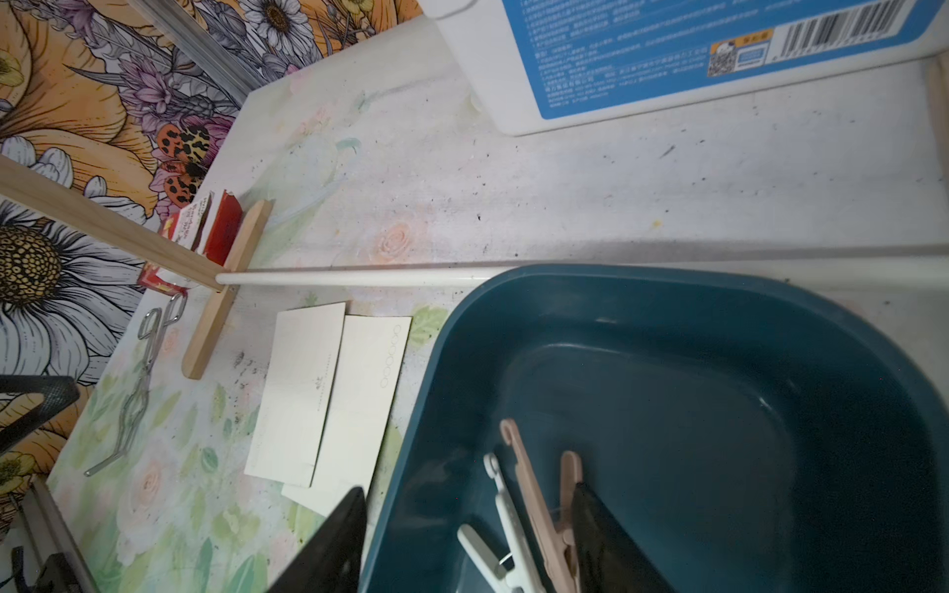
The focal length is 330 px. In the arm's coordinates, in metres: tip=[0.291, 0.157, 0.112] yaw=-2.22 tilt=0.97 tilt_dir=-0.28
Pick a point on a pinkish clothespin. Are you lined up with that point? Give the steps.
Pinkish clothespin: pixel (534, 493)
Spot straight below the gripper: (557, 485)
Offset right in the image ≈ -0.005 m
Offset up in the image ≈ -0.003 m
Image right, in the arm's axes = (cos(yaw), sin(yaw)) = (cos(-2.22), sin(-2.22)) = (-0.605, -0.797)
Image up, in the arm's axes = (-sin(yaw), cos(yaw)) = (0.797, -0.605)
Move = offset right · image right + offset up · image up = -0.005 · (-0.605, -0.797) + (-0.003) · (0.797, -0.605) = (0.001, 0.006) m
New position = tip + move = (0.291, 0.157) + (0.001, 0.006) = (0.292, 0.163) m
Length of the move = √(0.001² + 0.006²) = 0.006 m
Lined up (within 0.02 m)? 0.006 < 0.02, so yes
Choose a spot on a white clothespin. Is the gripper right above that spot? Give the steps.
White clothespin: pixel (513, 535)
Spot straight below the gripper: (557, 485)
Offset right in the image ≈ -0.021 m
Offset up in the image ≈ -0.021 m
Image right, in the arm's axes = (cos(yaw), sin(yaw)) = (cos(-2.22), sin(-2.22)) = (-0.605, -0.797)
Image up, in the arm's axes = (-sin(yaw), cos(yaw)) = (0.797, -0.605)
Move = offset right · image right + offset up · image up = -0.021 · (-0.605, -0.797) + (-0.021) · (0.797, -0.605) = (-0.004, 0.029) m
New position = tip + move = (0.291, 0.157) + (-0.004, 0.029) = (0.287, 0.186) m
Length of the move = √((-0.004)² + 0.029²) = 0.029 m
Lined up (within 0.02 m)? 0.029 ≥ 0.02, so no
